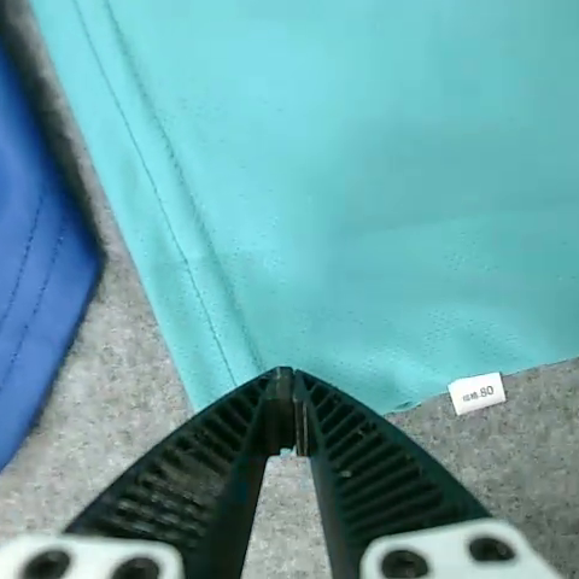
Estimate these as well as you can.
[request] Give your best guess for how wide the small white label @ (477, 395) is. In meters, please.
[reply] Approximately 0.015 meters.
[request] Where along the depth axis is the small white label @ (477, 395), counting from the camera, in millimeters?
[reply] 157 millimeters, roughly.
